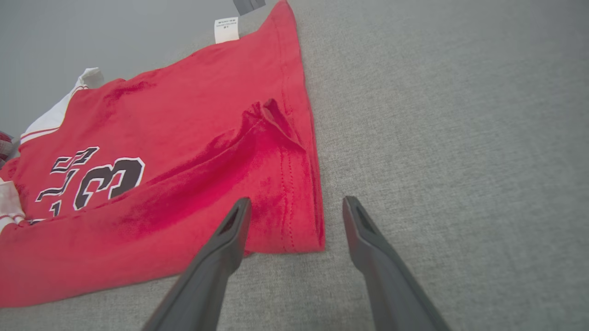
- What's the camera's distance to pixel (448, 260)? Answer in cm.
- 9.6 cm
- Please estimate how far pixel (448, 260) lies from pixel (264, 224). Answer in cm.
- 8.7 cm
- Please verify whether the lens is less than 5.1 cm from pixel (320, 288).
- no
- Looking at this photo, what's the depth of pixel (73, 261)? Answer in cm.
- 15.8 cm
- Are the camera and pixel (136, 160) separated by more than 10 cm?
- yes
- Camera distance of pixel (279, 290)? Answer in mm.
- 112 mm
